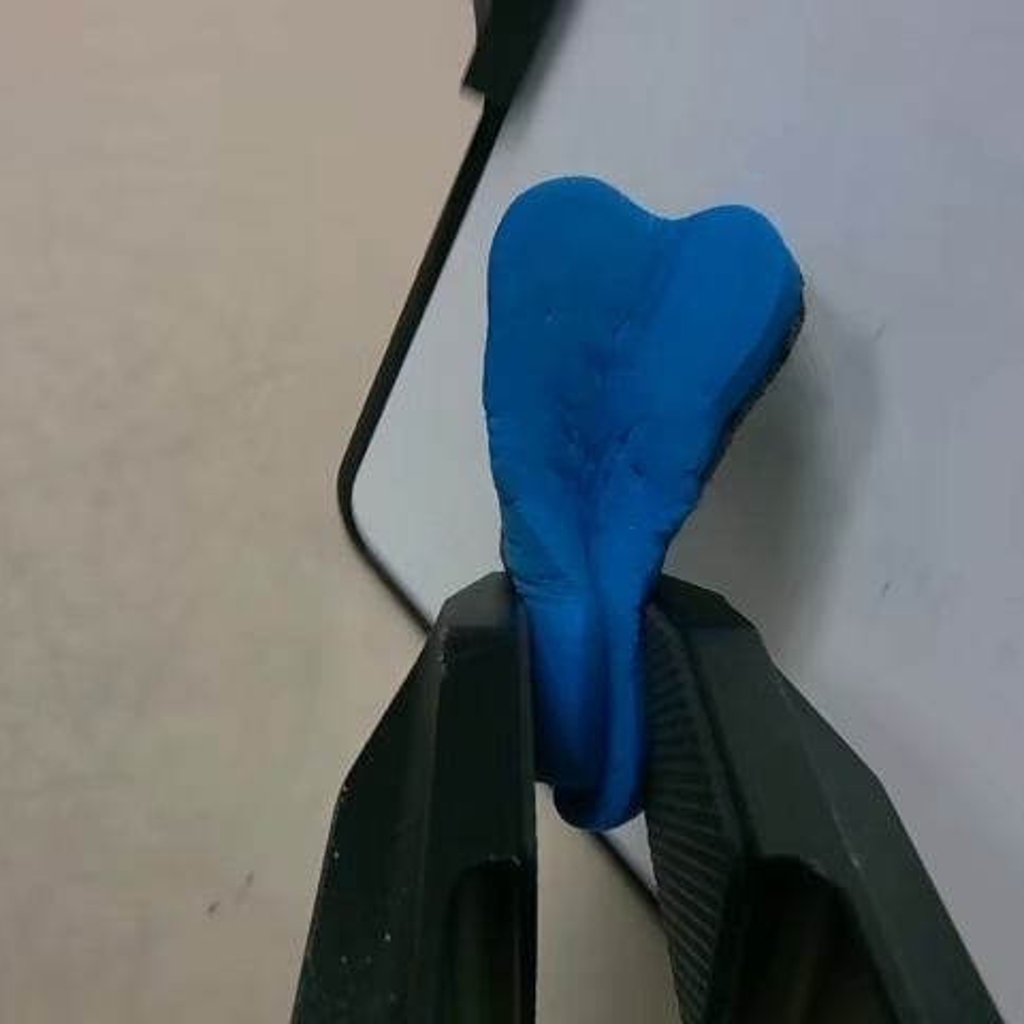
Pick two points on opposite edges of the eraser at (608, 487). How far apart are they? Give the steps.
Physical size ≈ 6.8 cm
Edge pixels: (552, 788), (659, 216)
Size in pixels = √((659 − 552)² + (788 − 216)²) = 582 px
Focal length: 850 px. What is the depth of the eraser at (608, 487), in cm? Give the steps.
Distance from the camera = focal length × physical size / size in pixels = 850 × 6.8 / 582 = 9.9 cm
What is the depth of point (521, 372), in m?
0.097
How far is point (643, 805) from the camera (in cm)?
8.6
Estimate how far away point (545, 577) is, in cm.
8.7
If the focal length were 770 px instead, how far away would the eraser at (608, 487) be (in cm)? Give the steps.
Distance from the camera = focal length × physical size / size in pixels = 770 × 6.8 / 582 = 9.0 cm
